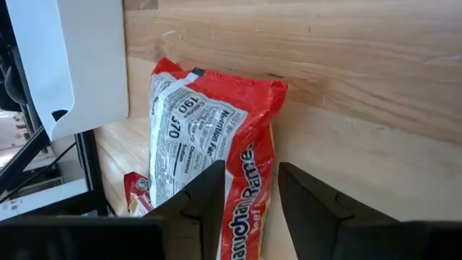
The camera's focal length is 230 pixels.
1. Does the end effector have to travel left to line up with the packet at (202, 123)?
yes
